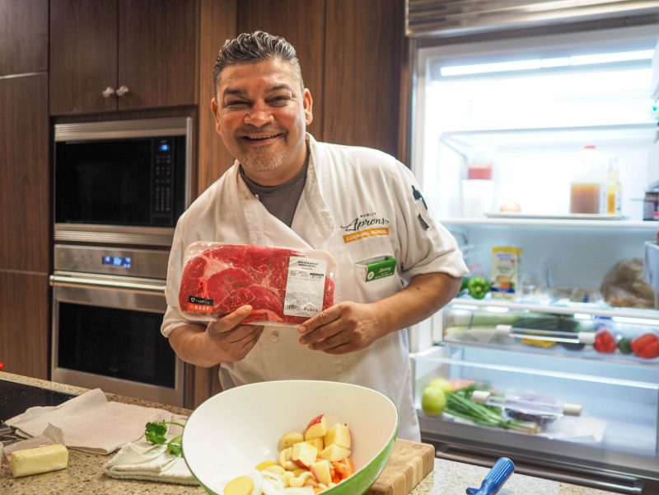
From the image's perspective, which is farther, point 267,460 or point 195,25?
point 195,25

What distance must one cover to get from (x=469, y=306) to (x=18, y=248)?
7.45 ft

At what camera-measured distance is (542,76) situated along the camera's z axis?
2.32 m

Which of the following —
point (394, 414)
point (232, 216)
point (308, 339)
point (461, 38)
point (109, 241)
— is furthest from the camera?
point (109, 241)

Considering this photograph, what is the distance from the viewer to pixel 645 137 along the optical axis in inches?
94.2

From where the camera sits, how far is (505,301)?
238 cm

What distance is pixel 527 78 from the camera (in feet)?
7.87

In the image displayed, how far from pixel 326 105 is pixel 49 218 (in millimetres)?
1524

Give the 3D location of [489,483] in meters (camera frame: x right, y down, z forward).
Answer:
(0.25, 0.37, 0.98)

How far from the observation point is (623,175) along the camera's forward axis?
96.7 inches

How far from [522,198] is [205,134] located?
4.53ft

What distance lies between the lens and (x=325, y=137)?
259 cm

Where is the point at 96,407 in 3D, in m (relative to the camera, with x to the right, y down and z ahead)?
(-0.55, 0.38, 1.47)

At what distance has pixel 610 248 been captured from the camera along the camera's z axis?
2477 mm

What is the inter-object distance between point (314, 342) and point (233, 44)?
0.72 metres

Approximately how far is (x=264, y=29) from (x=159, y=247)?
1068 mm

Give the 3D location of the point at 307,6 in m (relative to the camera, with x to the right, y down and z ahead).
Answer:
(-0.09, -1.01, 2.61)

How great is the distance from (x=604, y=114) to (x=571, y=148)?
184 millimetres

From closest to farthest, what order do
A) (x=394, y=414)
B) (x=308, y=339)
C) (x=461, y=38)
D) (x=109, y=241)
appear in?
1. (x=394, y=414)
2. (x=308, y=339)
3. (x=461, y=38)
4. (x=109, y=241)

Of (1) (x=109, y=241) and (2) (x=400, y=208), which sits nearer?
(2) (x=400, y=208)

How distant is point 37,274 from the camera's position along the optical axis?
3100mm

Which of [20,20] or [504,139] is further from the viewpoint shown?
[20,20]

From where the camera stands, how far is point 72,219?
120 inches
